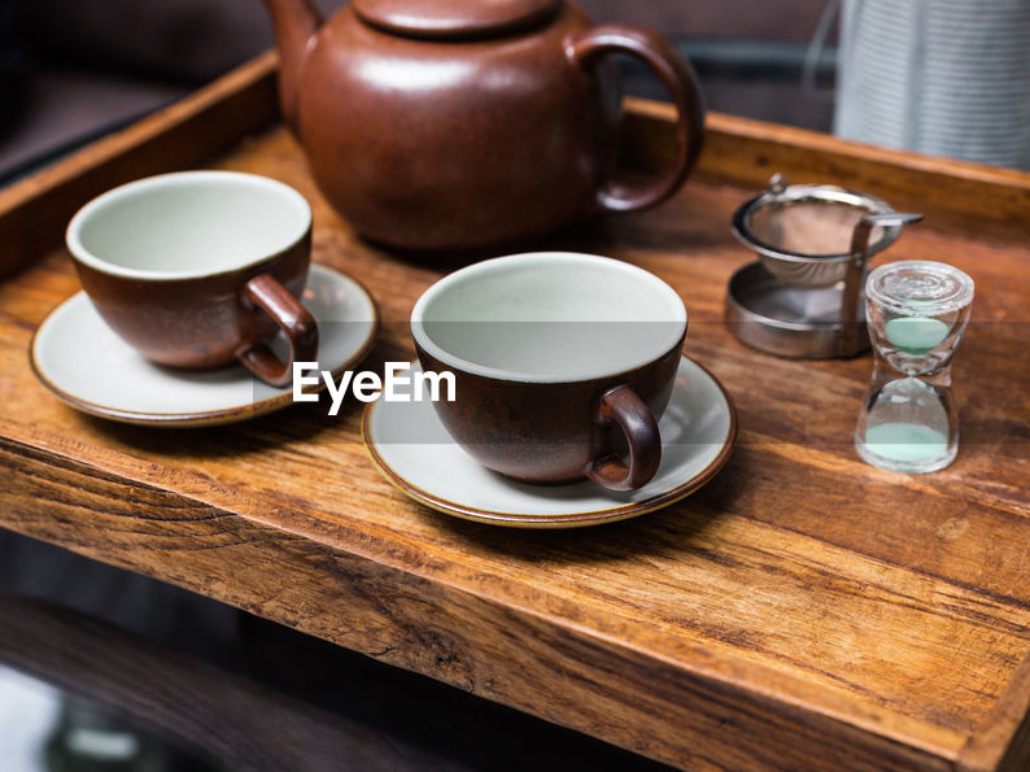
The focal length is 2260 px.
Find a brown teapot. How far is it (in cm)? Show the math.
Pixel: (462, 95)
Opposite edges: (276, 46), (695, 155)
Apparent span = √((695 − 276)² + (155 − 46)²) = 433 px
True span ≈ 18.8 cm
Distance = focal length × true span ÷ apparent span = 2260 × 18.8 ÷ 433 = 98.1 cm
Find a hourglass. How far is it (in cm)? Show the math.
Pixel: (912, 365)
Opposite edges: (903, 472), (922, 260)
Apparent span = √((922 − 903)² + (472 − 260)²) = 213 px
True span ≈ 8.3 cm
Distance = focal length × true span ÷ apparent span = 2260 × 8.3 ÷ 213 = 88.1 cm
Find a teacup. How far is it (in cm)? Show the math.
Pixel: (554, 365)
Opposite edges: (411, 312), (663, 408)
Apparent span = √((663 − 411)² + (408 − 312)²) = 270 px
True span ≈ 10.0 cm
Distance = focal length × true span ÷ apparent span = 2260 × 10.0 ÷ 270 = 83.7 cm
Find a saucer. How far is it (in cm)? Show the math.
Pixel: (550, 505)
Opposite edges: (382, 472), (730, 452)
Apparent span = √((730 − 382)² + (472 − 452)²) = 349 px
True span ≈ 13.0 cm
Distance = focal length × true span ÷ apparent span = 2260 × 13.0 ÷ 349 = 84.2 cm
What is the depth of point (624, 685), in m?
0.761
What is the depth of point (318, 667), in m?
0.885
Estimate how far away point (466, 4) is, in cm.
97.1
